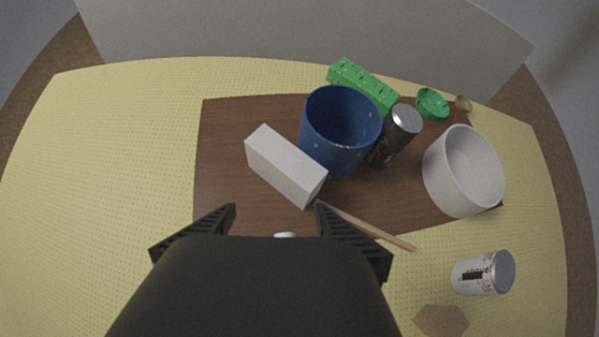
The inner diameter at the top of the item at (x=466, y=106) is 55 mm.
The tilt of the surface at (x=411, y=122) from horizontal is 1°.
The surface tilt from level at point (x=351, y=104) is 90°.
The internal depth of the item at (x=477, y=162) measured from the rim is 74 mm.
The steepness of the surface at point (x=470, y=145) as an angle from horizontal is 90°.
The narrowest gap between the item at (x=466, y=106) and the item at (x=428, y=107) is 59 mm.
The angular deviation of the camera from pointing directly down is 26°.
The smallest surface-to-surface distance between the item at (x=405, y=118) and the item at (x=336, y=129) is 9 mm.
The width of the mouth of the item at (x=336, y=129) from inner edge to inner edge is 111 mm.
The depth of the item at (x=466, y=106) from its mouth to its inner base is 17 mm.
